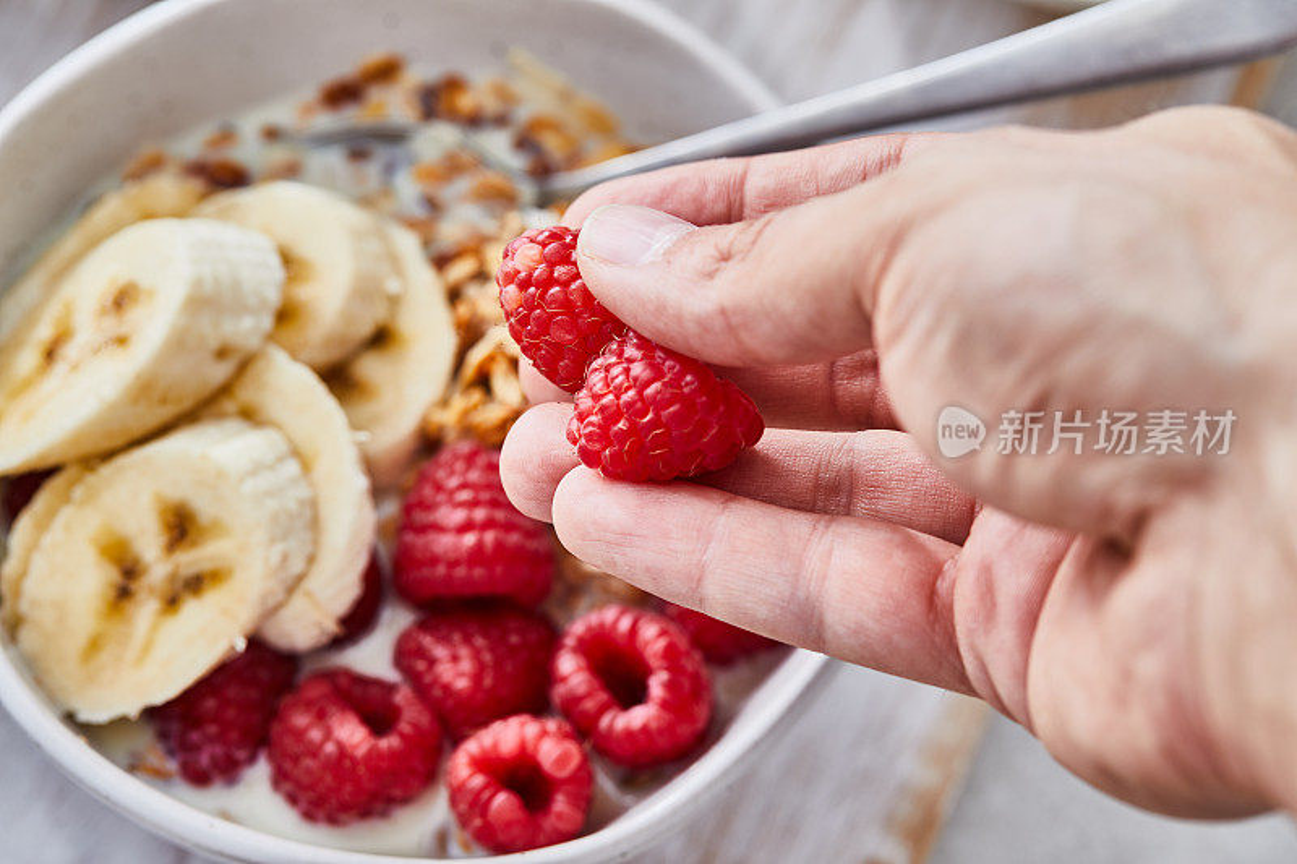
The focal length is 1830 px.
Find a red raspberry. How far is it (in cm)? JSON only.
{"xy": [659, 414], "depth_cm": 20.9}
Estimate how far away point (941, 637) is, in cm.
22.0
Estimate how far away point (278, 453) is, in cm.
27.5
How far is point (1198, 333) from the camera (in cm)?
18.0
